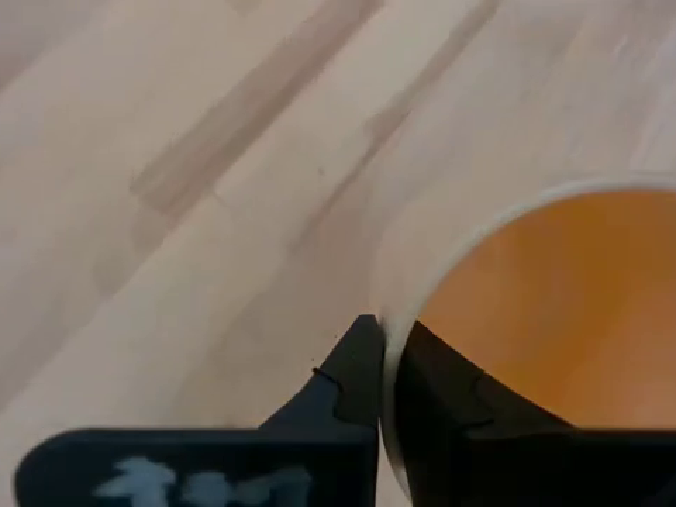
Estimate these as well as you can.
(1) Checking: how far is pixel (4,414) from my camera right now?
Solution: It's about 171 millimeters away.
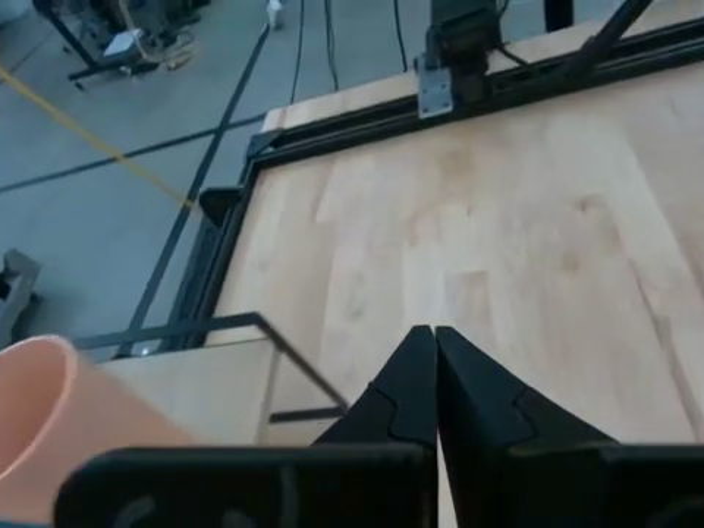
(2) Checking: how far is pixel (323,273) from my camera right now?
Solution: It's about 598 millimeters away.
